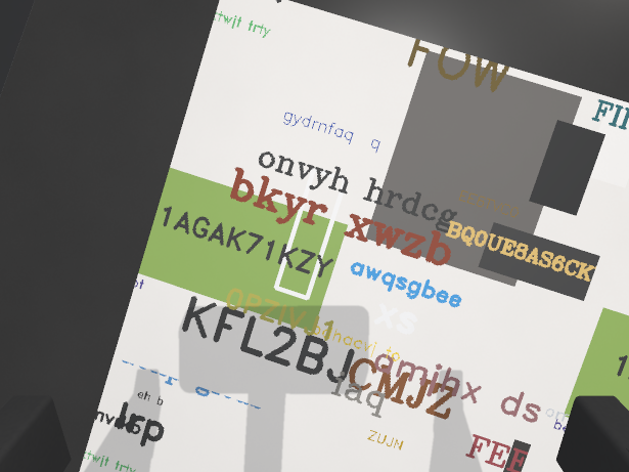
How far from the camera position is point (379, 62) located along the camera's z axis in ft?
0.502

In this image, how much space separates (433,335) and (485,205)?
55 mm

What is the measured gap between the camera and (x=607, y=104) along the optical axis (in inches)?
5.88

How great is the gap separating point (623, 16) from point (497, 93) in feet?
0.175

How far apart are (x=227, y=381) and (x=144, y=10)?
0.153m

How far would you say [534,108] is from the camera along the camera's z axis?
0.494 ft

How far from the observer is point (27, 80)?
0.527 ft

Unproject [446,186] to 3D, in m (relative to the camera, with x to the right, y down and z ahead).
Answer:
(0.051, -0.019, 0.154)

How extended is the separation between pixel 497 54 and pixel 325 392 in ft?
0.485

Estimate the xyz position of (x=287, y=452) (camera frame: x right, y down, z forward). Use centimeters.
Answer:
(-1.1, 8.8, 16.1)

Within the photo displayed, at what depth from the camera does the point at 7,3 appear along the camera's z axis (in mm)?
1119

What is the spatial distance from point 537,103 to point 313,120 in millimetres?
86

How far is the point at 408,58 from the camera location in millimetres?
152

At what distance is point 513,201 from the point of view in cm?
15.2

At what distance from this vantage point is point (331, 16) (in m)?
0.153

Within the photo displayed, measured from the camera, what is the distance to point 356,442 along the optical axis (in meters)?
0.159

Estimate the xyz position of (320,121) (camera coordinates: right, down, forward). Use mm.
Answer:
(2, -45, 155)

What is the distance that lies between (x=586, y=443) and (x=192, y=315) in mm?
133
